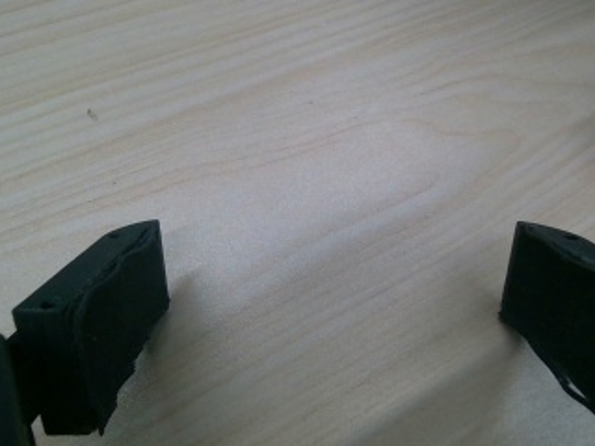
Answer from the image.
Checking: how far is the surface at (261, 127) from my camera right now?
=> 127 millimetres
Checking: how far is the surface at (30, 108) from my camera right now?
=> 132 millimetres
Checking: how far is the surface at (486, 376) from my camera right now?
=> 92 millimetres
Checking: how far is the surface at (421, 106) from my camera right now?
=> 130 millimetres
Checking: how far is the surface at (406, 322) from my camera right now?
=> 98 millimetres
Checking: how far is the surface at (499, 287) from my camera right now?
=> 102 millimetres
